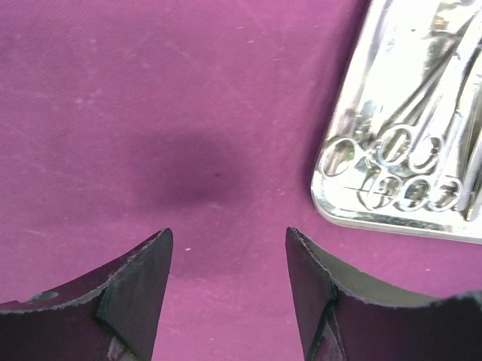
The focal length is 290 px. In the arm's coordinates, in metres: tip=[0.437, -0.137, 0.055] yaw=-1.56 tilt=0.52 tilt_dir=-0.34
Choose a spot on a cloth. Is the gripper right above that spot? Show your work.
Cloth: at (151, 90)
Where the gripper would land: (220, 202)
Offset right in the image ~ -0.034 m
Offset up in the image ~ 0.066 m
Image right, in the arm's axes = (cos(yaw), sin(yaw)) = (cos(-1.56), sin(-1.56)) = (0.011, -1.000)
Image up, in the arm's axes = (-sin(yaw), cos(yaw)) = (1.000, 0.011)
Move = offset right * image right + offset up * image up = -0.034 * (0.011, -1.000) + 0.066 * (1.000, 0.011) = (0.066, 0.035) m
Goal = tip + move = (0.437, -0.137) + (0.066, 0.035) = (0.503, -0.102) m
Length of the move = sqrt(0.066**2 + 0.035**2) = 0.075 m
Lined up (within 0.02 m)? 0.075 >= 0.02, so no
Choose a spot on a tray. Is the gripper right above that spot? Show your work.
Tray: at (329, 210)
Where the gripper would land: (220, 202)
Offset right in the image ~ 0.072 m
Offset up in the image ~ -0.009 m
Image right, in the arm's axes = (cos(yaw), sin(yaw)) = (cos(-1.56), sin(-1.56)) = (0.011, -1.000)
Image up, in the arm's axes = (-sin(yaw), cos(yaw)) = (1.000, 0.011)
Move = offset right * image right + offset up * image up = 0.072 * (0.011, -1.000) + (-0.009) * (1.000, 0.011) = (-0.008, -0.072) m
Goal = tip + move = (0.437, -0.137) + (-0.008, -0.072) = (0.429, -0.209) m
Length of the move = sqrt((-0.008)**2 + (-0.072)**2) = 0.072 m
Lined up (within 0.02 m)? 0.072 >= 0.02, so no
